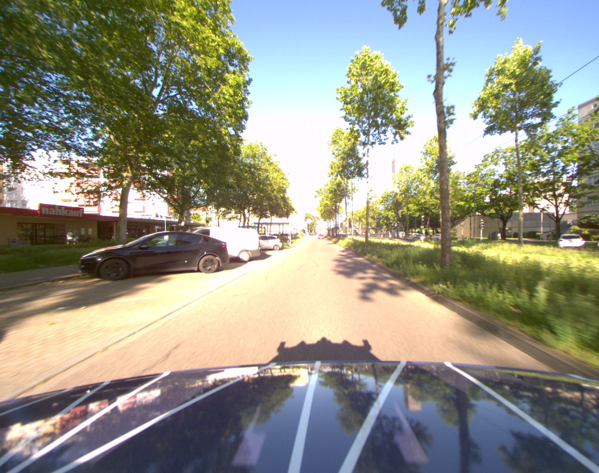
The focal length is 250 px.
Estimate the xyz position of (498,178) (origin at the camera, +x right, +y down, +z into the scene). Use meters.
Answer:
(32.87, -9.56, 38.96)

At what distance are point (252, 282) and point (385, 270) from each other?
199 inches

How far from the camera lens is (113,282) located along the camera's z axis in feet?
27.7

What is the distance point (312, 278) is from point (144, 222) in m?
45.3

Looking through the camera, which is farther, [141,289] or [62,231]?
[62,231]

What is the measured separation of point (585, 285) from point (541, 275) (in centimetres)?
153

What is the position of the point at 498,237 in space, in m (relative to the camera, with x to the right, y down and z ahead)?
(35.28, 0.22, 41.75)

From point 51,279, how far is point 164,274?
11.0 ft

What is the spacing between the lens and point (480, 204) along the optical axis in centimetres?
4049

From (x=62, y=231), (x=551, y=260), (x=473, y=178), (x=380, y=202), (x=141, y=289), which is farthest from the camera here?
(x=380, y=202)

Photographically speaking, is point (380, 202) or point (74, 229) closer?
point (74, 229)

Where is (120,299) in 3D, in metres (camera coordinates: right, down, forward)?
(-4.60, 1.62, 6.93)

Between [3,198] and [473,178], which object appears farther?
[3,198]

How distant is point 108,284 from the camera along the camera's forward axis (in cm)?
830

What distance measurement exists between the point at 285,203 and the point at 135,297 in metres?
44.4

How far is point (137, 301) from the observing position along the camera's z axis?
21.7 ft

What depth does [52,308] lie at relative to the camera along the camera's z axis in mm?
6151

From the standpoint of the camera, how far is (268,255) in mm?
18920

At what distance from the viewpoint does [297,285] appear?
816 centimetres

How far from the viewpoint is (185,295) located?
24.0 ft

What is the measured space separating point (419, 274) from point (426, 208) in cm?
6738

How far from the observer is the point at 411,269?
7609mm

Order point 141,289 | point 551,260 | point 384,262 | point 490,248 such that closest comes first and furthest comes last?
point 141,289, point 384,262, point 551,260, point 490,248
